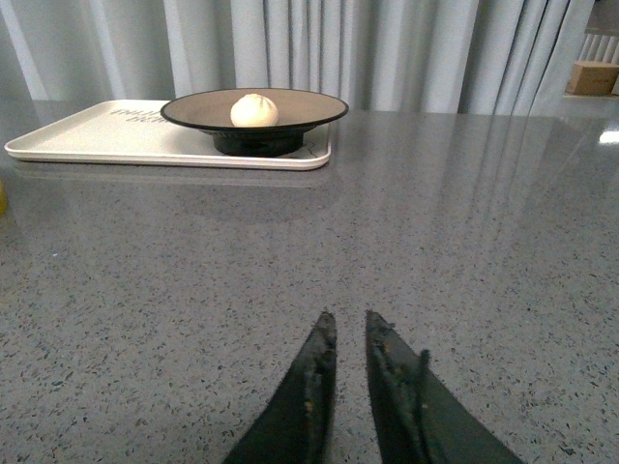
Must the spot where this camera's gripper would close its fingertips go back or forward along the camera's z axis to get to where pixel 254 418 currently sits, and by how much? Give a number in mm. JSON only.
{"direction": "forward", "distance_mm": 71}

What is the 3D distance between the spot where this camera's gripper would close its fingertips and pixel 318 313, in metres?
0.133

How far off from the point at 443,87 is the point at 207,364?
0.653m

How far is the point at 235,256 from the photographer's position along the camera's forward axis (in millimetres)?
281

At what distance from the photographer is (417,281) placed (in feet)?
0.853

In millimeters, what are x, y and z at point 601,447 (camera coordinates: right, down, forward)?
(124, 90, 163)

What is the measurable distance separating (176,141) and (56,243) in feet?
0.825

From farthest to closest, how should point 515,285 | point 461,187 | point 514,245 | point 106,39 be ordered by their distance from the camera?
1. point 106,39
2. point 461,187
3. point 514,245
4. point 515,285

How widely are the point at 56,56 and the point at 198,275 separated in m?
0.680

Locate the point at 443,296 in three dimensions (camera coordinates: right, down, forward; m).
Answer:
(0.086, 0.038, 0.248)

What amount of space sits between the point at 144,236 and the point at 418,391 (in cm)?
27.9

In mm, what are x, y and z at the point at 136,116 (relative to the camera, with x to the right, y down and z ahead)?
(-278, -193, 615)

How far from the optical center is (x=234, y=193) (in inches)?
14.77

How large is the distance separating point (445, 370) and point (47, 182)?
41.2 centimetres

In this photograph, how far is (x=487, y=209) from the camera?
0.360 meters

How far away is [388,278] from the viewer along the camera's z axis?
262mm

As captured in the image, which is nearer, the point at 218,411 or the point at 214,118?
the point at 218,411

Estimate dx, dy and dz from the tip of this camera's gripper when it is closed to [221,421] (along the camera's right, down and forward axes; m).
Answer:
(-0.047, 0.059, 0.068)

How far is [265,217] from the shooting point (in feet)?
1.099

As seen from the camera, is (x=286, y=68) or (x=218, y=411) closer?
(x=218, y=411)

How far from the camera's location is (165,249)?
11.31 inches

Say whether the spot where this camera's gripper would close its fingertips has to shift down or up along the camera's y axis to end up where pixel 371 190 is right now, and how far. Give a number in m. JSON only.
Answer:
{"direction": "up", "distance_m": 0.069}

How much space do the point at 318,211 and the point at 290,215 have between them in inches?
1.03

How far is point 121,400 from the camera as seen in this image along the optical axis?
6.95 inches

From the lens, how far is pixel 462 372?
19.5 cm

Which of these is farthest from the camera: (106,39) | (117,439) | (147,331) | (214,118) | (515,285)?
(106,39)

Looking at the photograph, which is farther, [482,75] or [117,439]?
[482,75]
